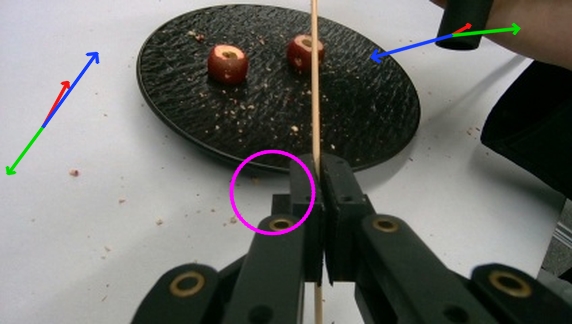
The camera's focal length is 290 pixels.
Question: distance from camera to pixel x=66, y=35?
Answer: 9.3 in

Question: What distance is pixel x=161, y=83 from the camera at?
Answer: 7.4 in

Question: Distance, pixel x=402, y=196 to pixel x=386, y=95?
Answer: 3.5 in

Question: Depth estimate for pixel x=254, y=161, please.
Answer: 6.1 in

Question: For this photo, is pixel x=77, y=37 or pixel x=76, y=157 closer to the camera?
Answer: pixel x=76, y=157

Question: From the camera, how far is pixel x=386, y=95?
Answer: 9.3 in

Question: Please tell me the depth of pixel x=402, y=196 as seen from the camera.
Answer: 7.4 in

